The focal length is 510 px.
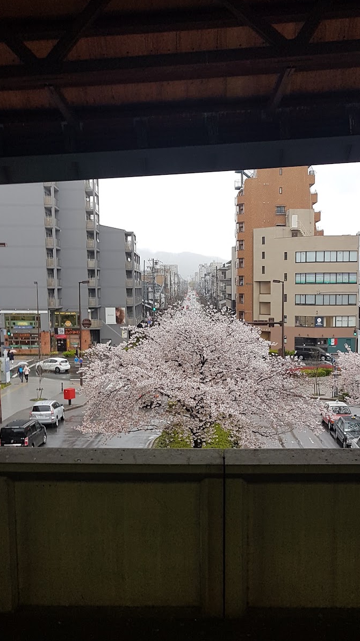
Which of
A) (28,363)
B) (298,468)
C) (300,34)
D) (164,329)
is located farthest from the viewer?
(28,363)

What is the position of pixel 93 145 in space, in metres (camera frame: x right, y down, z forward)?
(-0.98, -1.97, 5.90)

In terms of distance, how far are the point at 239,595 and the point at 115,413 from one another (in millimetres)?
14191

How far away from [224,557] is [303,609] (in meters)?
0.72

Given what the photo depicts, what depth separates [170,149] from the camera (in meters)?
5.93

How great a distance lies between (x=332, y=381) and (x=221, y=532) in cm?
2813

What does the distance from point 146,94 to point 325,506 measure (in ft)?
14.6

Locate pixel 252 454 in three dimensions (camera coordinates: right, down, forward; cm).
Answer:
(53, 97, 362)

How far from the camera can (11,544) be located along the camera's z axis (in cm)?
358

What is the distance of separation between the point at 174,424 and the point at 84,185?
135 ft

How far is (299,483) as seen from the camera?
3.49 m

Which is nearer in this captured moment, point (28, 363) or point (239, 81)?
point (239, 81)

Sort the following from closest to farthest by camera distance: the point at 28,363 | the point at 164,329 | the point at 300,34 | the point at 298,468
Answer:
the point at 298,468 < the point at 300,34 < the point at 164,329 < the point at 28,363

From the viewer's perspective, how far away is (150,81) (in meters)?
5.33

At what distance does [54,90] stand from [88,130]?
105cm

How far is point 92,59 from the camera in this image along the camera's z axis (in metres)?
4.72

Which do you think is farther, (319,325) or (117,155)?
(319,325)

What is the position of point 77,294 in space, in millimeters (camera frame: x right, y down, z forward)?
(-10825, -2687, 53720)

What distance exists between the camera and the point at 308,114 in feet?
18.6

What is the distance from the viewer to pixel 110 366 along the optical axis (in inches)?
773

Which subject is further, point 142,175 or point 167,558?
point 142,175

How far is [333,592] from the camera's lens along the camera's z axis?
3.54 m

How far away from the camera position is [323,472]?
346 centimetres
